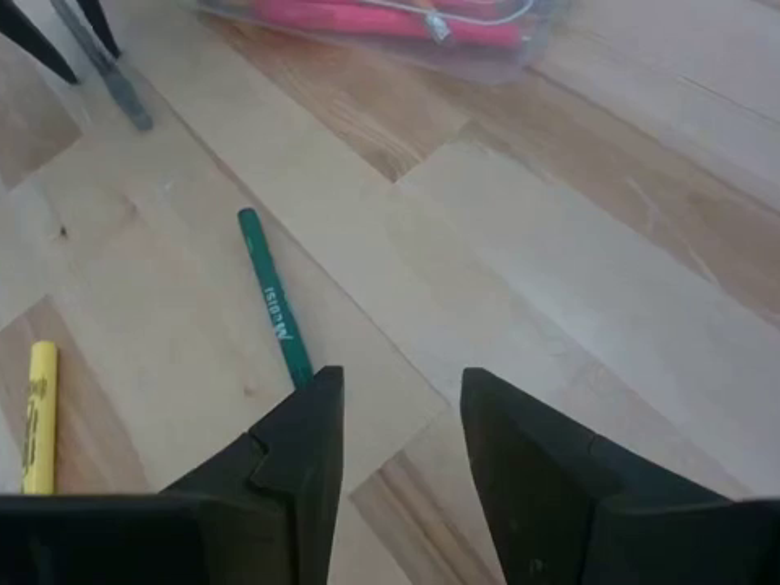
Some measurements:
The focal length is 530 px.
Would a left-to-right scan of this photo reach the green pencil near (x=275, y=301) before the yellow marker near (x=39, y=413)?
no
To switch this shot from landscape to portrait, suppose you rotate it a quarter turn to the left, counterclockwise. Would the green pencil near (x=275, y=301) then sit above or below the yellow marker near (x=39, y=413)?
above
